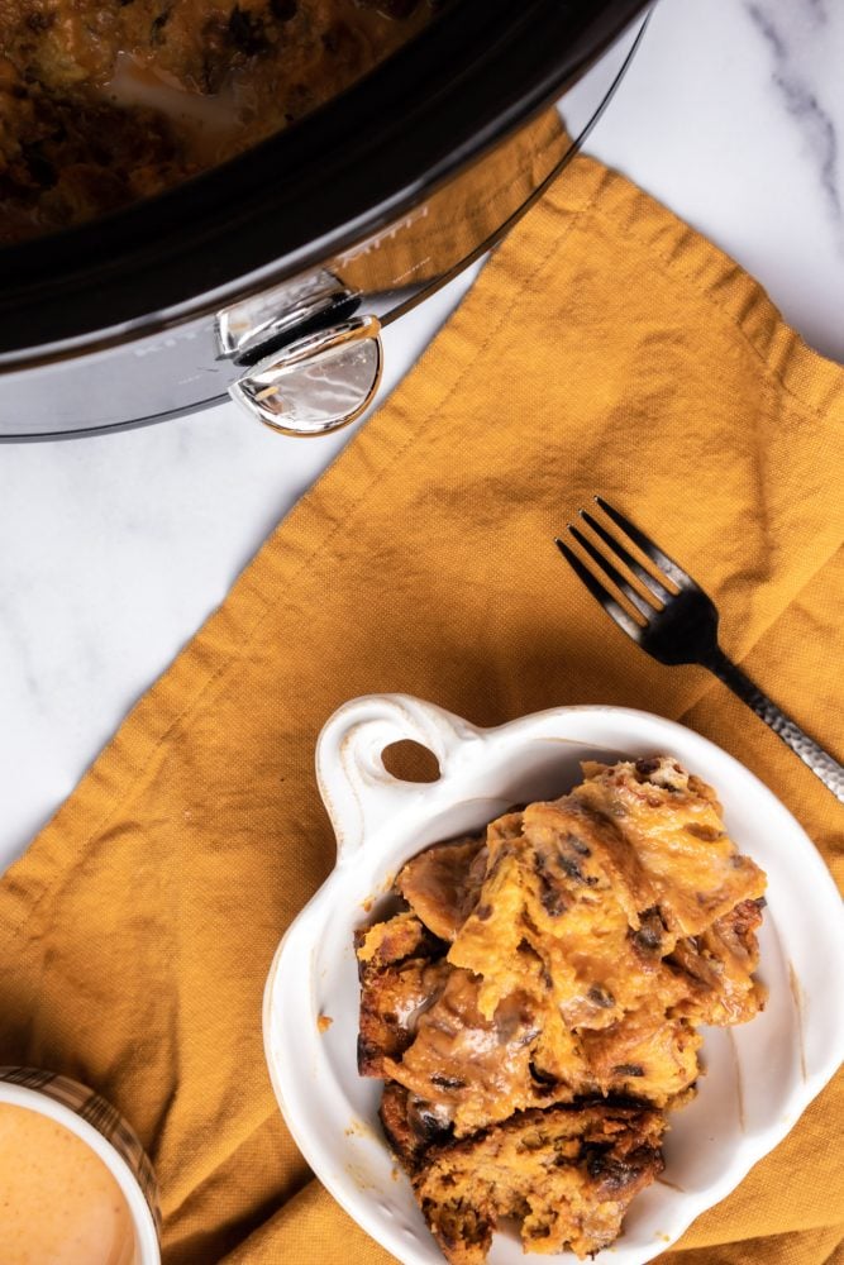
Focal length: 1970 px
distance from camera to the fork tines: 66 centimetres
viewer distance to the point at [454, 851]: 64 centimetres
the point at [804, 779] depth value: 66 centimetres
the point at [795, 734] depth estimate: 65 centimetres
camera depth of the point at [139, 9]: 51 centimetres
